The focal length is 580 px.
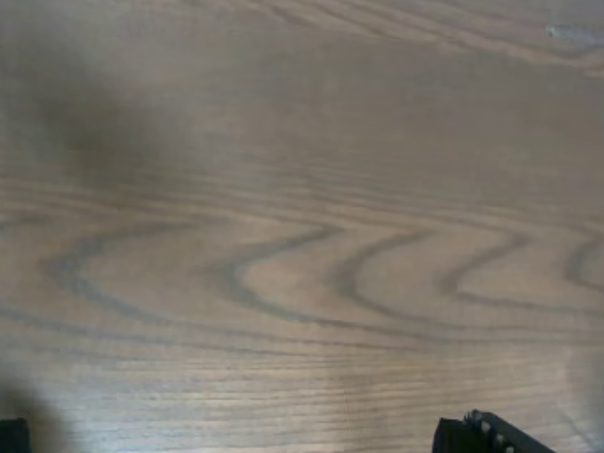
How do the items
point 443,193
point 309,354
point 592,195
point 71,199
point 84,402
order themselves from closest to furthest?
point 84,402, point 71,199, point 309,354, point 443,193, point 592,195

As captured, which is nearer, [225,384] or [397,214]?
[225,384]

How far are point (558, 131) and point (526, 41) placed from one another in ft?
0.324

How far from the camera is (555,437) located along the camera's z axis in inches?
19.52

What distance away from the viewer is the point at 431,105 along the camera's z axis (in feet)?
1.755

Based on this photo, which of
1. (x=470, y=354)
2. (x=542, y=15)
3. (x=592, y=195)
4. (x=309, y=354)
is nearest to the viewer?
(x=309, y=354)

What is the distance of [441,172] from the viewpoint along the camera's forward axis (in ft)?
1.705

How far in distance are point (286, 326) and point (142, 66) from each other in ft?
0.725

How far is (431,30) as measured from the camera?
561 mm

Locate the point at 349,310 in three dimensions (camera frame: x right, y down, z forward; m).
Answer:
(0.035, 0.064, 0.445)

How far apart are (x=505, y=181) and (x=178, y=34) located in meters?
0.318

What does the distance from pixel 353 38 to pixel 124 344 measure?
0.328 metres

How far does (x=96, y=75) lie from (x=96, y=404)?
231 millimetres

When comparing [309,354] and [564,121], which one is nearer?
[309,354]

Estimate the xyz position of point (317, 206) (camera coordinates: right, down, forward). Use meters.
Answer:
(0.011, -0.016, 0.457)

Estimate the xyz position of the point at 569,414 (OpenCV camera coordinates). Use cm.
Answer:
(22.4, 16.0, 50.8)

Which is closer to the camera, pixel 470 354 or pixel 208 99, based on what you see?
pixel 208 99

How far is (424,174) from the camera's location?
1.675ft

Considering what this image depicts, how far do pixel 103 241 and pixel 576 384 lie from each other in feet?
1.364

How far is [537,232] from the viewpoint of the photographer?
549mm

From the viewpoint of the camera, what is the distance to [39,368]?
1.114ft

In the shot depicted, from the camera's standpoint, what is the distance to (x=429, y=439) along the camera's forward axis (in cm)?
44.5

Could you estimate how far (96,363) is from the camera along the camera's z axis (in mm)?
355
